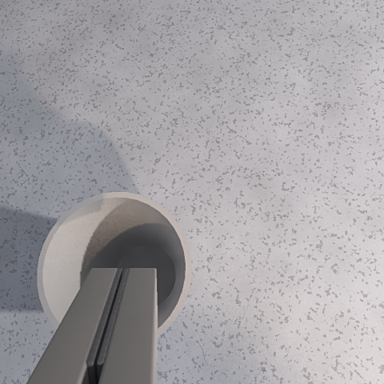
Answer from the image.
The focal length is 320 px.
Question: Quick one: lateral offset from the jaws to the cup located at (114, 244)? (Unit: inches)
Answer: 1.0 inches to the left, approximately.

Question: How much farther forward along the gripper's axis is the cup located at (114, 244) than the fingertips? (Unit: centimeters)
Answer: Close to 11.6 centimeters.

